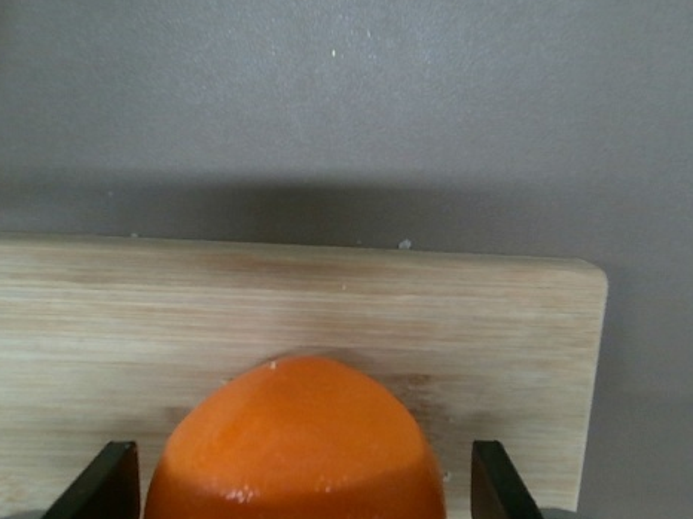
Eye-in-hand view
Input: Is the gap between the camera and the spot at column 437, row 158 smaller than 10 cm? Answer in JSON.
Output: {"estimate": false}
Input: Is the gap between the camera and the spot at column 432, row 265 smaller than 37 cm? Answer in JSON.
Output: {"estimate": true}
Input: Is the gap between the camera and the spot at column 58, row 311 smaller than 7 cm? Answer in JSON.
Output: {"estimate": false}
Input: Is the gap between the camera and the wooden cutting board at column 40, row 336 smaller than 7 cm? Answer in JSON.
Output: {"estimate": false}
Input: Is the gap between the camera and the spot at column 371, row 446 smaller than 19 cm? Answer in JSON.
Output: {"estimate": true}
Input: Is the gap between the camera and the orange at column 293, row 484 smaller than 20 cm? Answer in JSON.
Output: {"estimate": true}
